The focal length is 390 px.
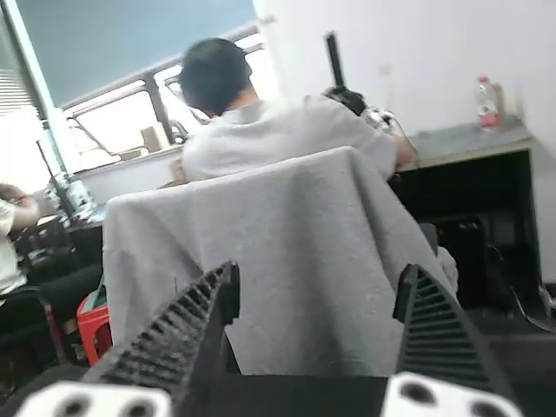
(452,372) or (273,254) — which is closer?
(452,372)

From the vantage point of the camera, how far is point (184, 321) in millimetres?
99

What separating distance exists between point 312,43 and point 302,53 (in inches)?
2.20

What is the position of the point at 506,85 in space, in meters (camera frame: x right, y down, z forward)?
(0.843, -0.428, 1.432)

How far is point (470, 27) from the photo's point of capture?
1.427 m

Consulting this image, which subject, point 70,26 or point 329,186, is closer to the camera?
point 329,186

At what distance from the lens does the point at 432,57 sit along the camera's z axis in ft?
4.945

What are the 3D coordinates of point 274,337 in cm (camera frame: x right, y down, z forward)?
(0.2, 17.5, 51.5)

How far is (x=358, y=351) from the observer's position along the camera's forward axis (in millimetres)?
487

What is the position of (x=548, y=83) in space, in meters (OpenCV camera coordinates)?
(0.958, -0.418, 1.370)

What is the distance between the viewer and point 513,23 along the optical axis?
136.7 centimetres

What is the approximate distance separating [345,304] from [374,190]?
0.479 feet

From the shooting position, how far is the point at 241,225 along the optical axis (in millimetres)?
514

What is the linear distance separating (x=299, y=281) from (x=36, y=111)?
2.686m

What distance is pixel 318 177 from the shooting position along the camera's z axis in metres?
0.476

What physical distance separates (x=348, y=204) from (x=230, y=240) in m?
0.163

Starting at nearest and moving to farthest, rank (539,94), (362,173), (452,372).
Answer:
(452,372)
(362,173)
(539,94)

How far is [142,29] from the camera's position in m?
2.214

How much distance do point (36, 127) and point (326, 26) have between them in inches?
79.19

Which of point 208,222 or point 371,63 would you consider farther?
point 371,63

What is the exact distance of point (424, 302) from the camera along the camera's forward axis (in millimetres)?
105

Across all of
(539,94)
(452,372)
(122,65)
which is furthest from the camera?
(122,65)

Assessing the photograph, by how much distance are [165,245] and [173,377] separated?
1.643 ft
